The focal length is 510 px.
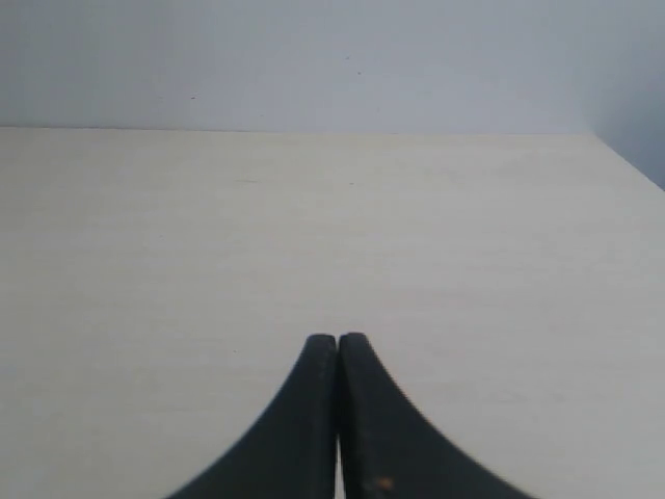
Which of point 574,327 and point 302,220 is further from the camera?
point 302,220

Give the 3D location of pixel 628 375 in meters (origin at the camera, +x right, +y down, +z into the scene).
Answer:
(0.206, 0.101, 0.358)

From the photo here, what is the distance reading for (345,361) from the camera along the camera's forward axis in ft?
0.332

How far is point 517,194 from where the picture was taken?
1.872 feet

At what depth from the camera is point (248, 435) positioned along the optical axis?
0.077 metres

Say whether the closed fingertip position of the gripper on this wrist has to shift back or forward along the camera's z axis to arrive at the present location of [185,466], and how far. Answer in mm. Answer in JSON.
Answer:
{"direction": "forward", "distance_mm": 168}

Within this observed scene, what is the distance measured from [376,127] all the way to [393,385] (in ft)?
2.065

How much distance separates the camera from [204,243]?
0.463 metres

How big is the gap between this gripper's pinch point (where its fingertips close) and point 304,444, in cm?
4.7

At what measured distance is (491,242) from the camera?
0.487 metres

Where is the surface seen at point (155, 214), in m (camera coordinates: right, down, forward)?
(-0.170, -0.015, 0.498)

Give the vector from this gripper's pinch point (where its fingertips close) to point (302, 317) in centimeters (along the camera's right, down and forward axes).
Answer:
(-2.3, 3.3, 27.0)

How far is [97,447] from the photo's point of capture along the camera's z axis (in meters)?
0.295

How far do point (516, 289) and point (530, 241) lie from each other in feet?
0.264

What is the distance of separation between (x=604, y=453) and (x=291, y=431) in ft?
0.989

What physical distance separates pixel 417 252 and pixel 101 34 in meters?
0.449

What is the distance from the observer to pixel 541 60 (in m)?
0.659

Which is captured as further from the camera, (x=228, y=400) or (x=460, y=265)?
(x=460, y=265)

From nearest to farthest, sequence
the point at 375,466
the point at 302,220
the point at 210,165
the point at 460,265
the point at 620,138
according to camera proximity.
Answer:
the point at 375,466
the point at 460,265
the point at 302,220
the point at 210,165
the point at 620,138

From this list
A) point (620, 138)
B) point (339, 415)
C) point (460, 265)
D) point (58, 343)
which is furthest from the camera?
point (620, 138)

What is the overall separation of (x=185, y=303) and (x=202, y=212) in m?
0.133

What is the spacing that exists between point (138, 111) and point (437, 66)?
387 millimetres

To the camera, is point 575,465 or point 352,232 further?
point 352,232

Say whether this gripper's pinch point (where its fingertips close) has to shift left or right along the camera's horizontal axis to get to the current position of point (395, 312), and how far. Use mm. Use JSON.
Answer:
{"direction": "right", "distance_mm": 49}

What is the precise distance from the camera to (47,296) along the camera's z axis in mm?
395

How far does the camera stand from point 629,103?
0.706 metres

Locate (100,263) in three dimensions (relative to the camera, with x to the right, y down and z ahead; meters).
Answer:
(-0.193, 0.028, 0.432)
